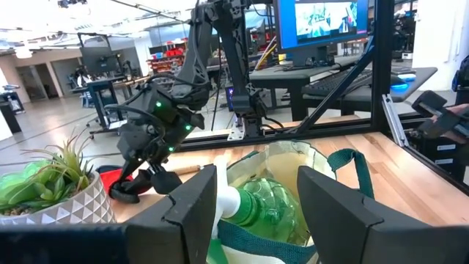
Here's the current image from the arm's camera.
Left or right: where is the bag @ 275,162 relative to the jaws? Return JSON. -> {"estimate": "right"}
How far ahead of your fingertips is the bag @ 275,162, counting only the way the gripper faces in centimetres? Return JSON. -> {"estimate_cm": 20.2}
